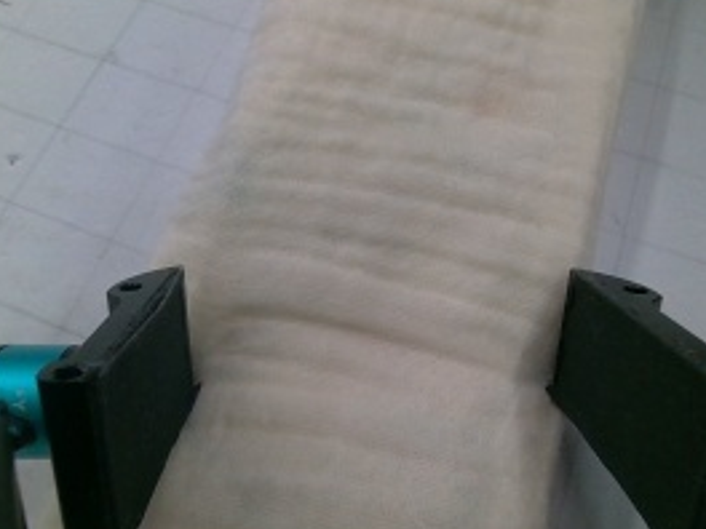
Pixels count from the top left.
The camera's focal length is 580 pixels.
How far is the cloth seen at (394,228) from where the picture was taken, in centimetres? about 9.8 centimetres
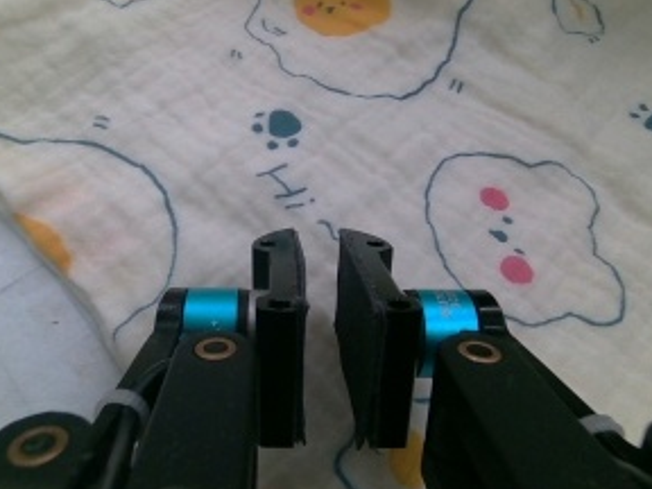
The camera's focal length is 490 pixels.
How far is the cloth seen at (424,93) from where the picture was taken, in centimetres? about 16.3 centimetres
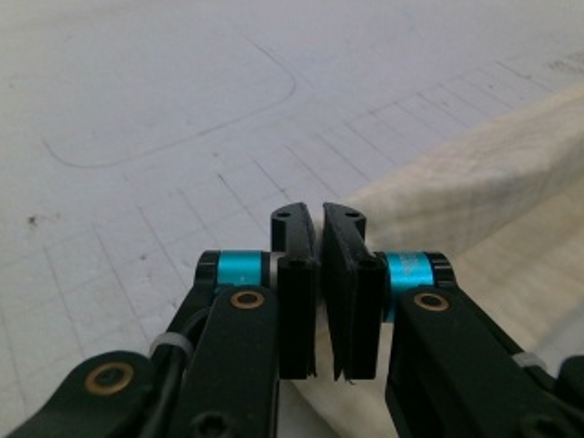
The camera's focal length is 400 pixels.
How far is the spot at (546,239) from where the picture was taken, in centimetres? about 17.7 centimetres
